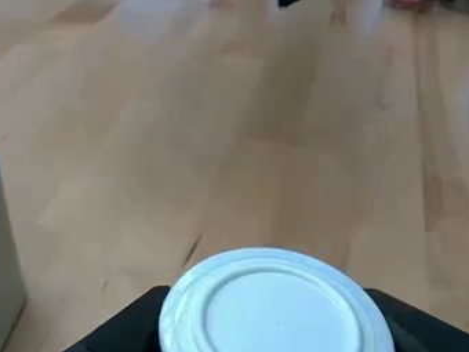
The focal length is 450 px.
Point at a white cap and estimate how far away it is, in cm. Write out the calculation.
Position in the image: (277, 338)
Endpoints: (160, 343), (392, 343)
Size in the image = 392 - 160 = 232 px
Actual size: about 4.3 cm
Distance = focal length * actual size / size in the image = 450 * 4.3 / 232 = 8.3 cm
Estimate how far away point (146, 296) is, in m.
0.099
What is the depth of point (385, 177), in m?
0.324
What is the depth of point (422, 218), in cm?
29.7
